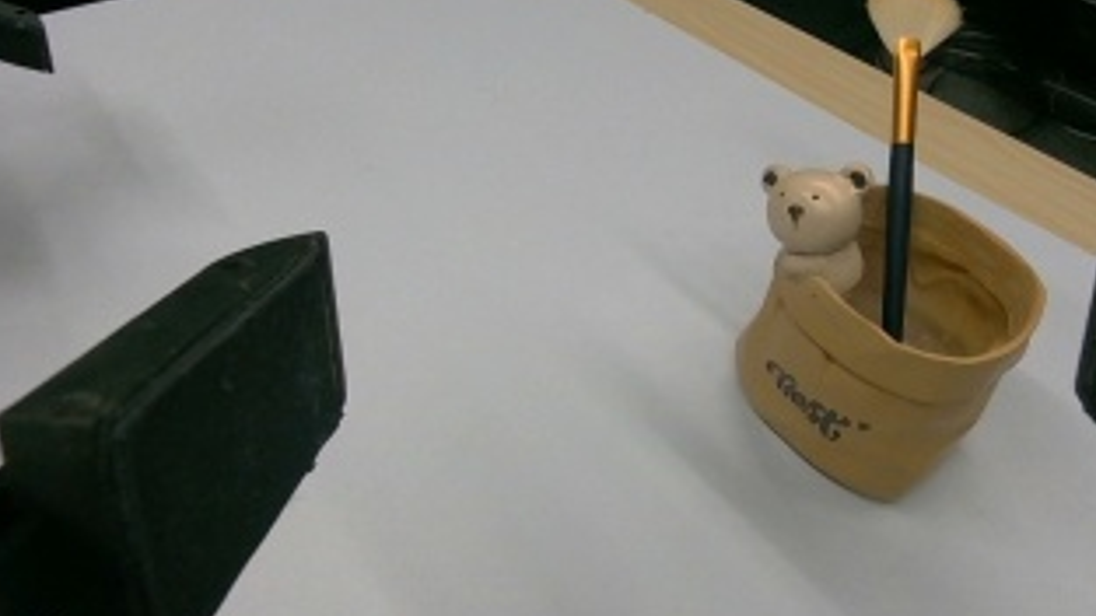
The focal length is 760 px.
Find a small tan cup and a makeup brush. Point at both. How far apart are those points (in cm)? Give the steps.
Small tan cup: at (873, 400), depth ~ 22.2 cm
Makeup brush: at (915, 12), depth ~ 25.3 cm
Difference in the image plane ~ 12.4 cm
Depth difference = 25.3 - 22.2 = 3.1 cm
Total distance = sqrt(difference in the image plane**2 + depth difference**2) = sqrt(12.4**2 + 3.1**2) = 12.8 cm
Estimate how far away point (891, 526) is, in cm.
24.7
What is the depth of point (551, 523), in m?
0.242
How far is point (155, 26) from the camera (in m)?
0.463
